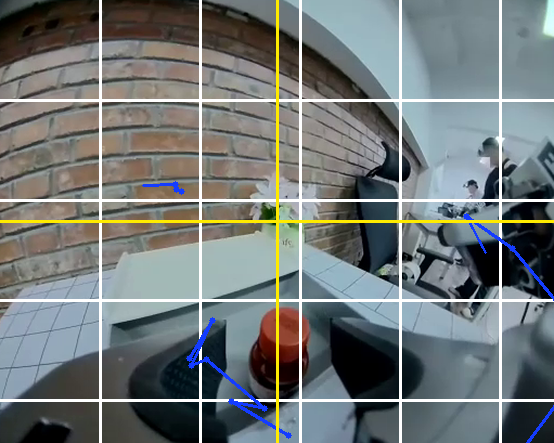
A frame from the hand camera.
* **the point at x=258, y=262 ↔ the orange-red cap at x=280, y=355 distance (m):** 0.15
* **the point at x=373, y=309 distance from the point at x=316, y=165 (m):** 0.52
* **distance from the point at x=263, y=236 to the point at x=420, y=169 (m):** 2.70
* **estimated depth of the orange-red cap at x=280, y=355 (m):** 0.07
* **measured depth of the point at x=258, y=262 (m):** 0.22
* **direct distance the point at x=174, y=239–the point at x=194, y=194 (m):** 0.12
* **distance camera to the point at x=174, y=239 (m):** 0.37
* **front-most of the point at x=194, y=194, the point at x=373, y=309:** point at x=373, y=309
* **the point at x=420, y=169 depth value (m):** 1.88
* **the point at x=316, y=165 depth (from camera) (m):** 0.61
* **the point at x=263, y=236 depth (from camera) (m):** 0.31
